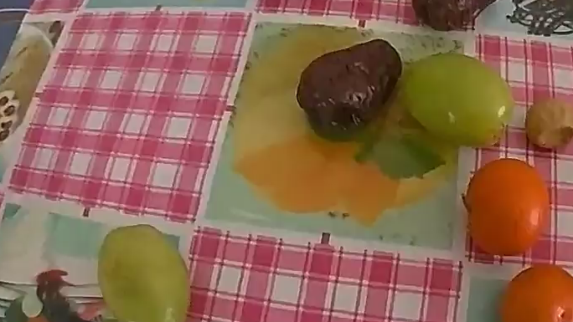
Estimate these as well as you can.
How far does the green fruit at (x=457, y=96) lie from the point of view of this shot? In inches, please. Just the number.
8.2

How much is the width of the green fruit at (x=457, y=96)? In inches, please. Just the number.
1.9

need distance the green fruit at (x=457, y=96) to the orange at (x=541, y=300)
In inches, please. Just the number.
3.5

the depth at the orange at (x=541, y=300)? In inches, please. Just the number.
7.0

